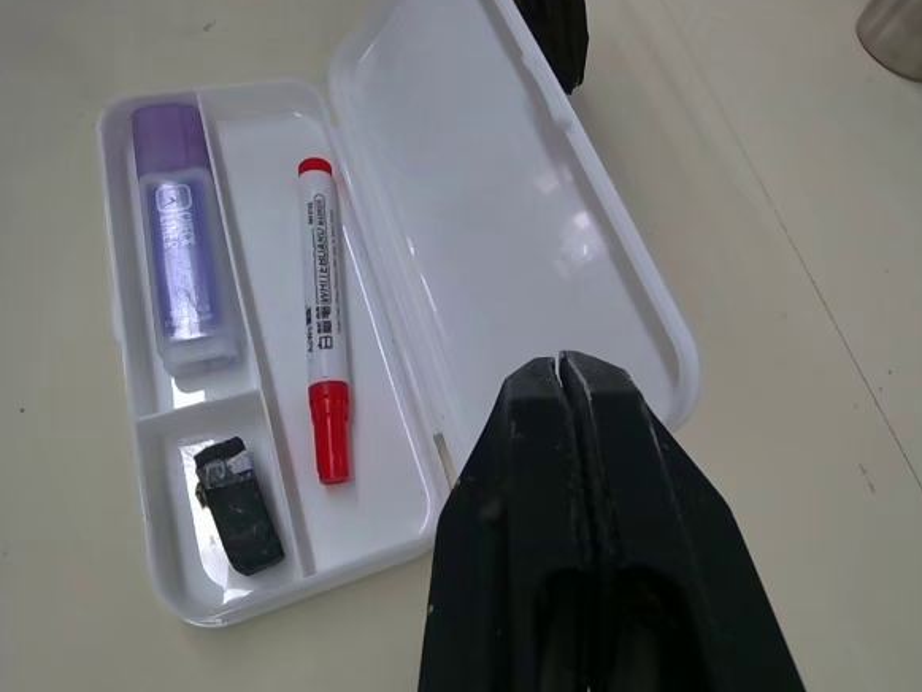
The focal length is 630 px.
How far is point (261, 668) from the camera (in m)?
0.180
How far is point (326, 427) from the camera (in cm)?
20.7
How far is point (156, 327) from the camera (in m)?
0.216
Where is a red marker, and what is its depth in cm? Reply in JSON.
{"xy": [321, 343], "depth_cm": 21.7}
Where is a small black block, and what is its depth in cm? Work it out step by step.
Position in the image: (235, 507)
Opposite edges: (213, 445), (256, 571)
Span in the image = sqrt((256 - 213)**2 + (571 - 445)**2) = 133 px
Real span ~ 4.0 cm
Depth = focal length * real span / span in the image = 630 * 4.0 / 133 = 18.9 cm
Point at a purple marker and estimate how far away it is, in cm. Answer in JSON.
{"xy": [183, 234], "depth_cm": 22.4}
